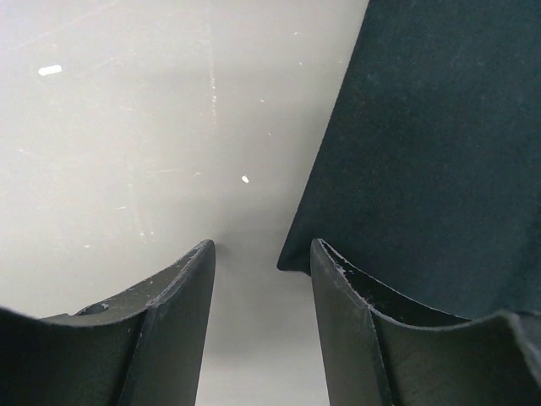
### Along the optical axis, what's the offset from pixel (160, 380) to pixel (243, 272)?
0.087 m farther.

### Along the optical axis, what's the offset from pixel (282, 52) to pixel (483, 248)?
0.027 m farther.

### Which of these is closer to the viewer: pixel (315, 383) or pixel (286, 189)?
Pixel (286, 189) sits closer.

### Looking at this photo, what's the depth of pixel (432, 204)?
It's about 0.158 m away.

